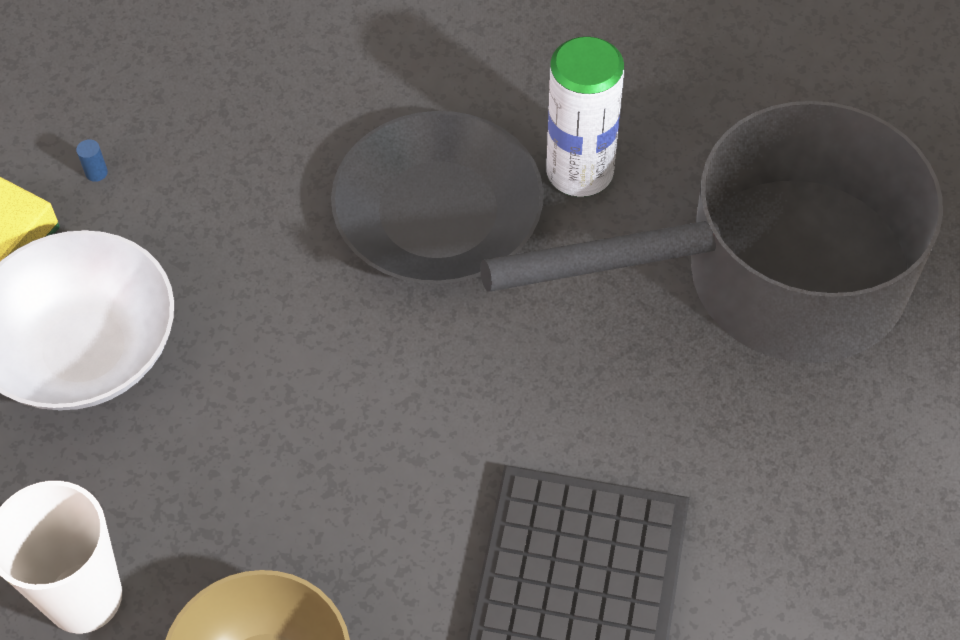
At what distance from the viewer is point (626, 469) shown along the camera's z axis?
1.14 m

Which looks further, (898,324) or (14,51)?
(14,51)

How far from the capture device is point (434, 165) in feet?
4.17

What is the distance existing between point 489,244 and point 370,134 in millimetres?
133

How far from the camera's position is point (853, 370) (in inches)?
46.27

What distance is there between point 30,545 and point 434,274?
35.0cm

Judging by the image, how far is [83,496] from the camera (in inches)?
40.09

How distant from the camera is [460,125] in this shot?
1273mm

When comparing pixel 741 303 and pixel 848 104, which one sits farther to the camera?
pixel 848 104

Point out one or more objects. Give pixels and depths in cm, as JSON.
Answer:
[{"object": "bowl", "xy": [80, 319], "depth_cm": 120.1}, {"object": "can", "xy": [583, 115], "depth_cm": 116.7}]

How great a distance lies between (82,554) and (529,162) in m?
0.45

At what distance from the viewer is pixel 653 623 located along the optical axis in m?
1.06

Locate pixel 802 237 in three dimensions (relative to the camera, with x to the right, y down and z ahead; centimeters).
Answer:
(24.6, -6.3, 123.1)

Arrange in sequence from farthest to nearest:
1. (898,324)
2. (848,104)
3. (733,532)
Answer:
1. (848,104)
2. (898,324)
3. (733,532)

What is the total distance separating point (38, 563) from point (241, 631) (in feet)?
0.46

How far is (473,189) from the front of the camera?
1.26m

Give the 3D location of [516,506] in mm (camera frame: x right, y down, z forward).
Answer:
(25, 128, 1104)

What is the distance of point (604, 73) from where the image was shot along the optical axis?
115.0cm
